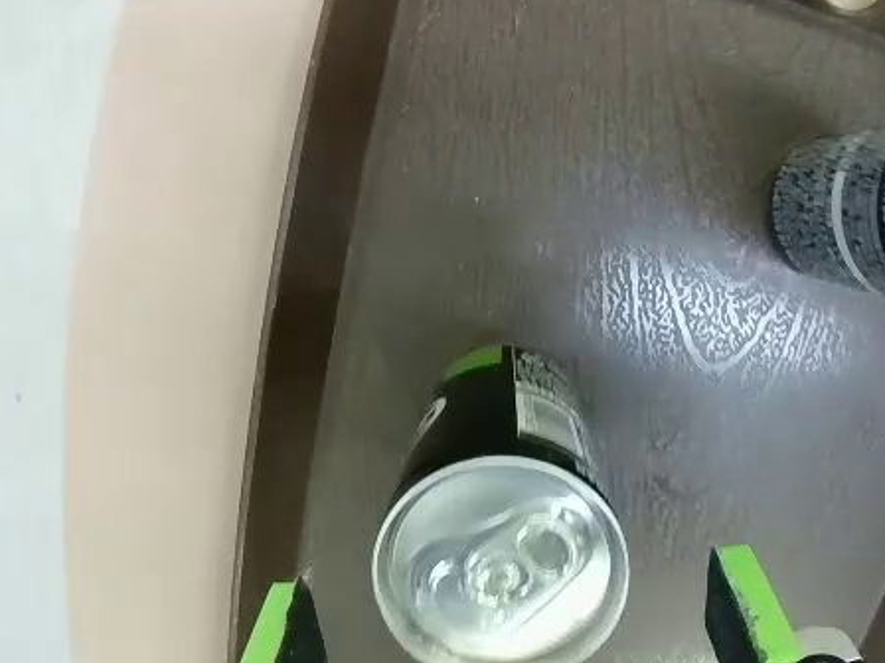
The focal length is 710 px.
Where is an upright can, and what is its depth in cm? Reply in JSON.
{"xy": [500, 569], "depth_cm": 14.0}
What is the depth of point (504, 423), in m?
0.157
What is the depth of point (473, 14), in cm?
21.8
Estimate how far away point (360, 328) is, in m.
0.247
